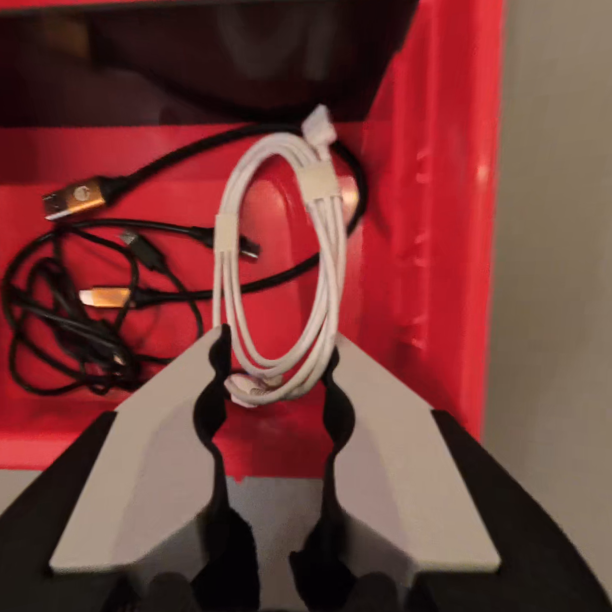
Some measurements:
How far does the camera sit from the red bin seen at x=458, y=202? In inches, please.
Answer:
~4.1 inches
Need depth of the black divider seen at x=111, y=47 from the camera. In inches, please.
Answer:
~5.6 inches
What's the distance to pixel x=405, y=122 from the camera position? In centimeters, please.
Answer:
~14.2 centimeters
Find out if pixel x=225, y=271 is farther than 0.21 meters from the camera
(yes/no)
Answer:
no
